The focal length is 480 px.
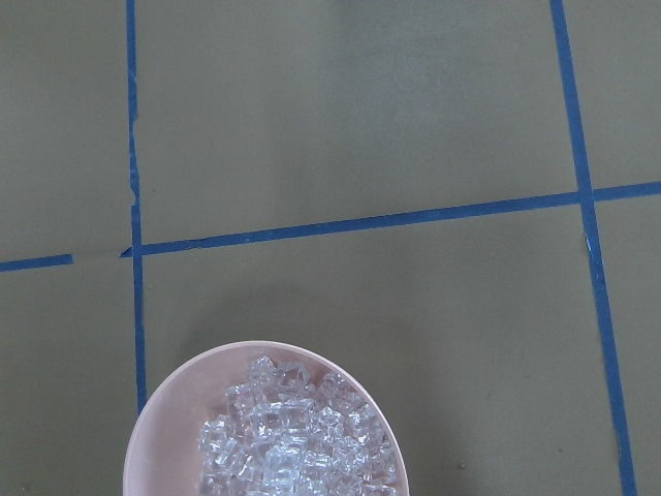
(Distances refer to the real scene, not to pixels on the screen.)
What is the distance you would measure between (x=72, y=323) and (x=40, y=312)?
0.130 feet

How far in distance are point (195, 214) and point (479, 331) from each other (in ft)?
0.92

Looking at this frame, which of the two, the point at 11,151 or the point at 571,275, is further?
the point at 11,151

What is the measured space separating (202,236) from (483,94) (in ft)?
0.94

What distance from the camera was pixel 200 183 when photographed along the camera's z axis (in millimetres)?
461

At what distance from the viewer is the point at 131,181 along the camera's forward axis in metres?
0.48

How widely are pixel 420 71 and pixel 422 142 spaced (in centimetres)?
6.5

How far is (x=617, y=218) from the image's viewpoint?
1.261ft

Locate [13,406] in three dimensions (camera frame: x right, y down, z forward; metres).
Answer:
(-0.320, 0.162, 0.479)

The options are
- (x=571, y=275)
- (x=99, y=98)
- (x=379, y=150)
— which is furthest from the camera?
(x=99, y=98)

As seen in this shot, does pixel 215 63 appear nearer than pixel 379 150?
No

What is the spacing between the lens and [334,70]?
1.460 feet

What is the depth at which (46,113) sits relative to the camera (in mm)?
506

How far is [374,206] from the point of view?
0.42 m

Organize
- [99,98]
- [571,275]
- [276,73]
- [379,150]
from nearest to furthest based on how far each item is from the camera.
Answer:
[571,275] < [379,150] < [276,73] < [99,98]

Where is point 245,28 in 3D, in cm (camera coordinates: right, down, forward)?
(-8.5, -21.4, 46.8)

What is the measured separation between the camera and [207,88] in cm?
47.0

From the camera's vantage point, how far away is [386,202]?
423 millimetres

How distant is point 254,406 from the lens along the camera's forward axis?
1.280 feet

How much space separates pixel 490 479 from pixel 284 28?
17.34 inches

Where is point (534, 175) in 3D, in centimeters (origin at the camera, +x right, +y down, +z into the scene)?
(17.0, -6.0, 40.0)

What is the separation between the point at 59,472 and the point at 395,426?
331mm

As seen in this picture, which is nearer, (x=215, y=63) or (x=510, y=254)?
(x=510, y=254)
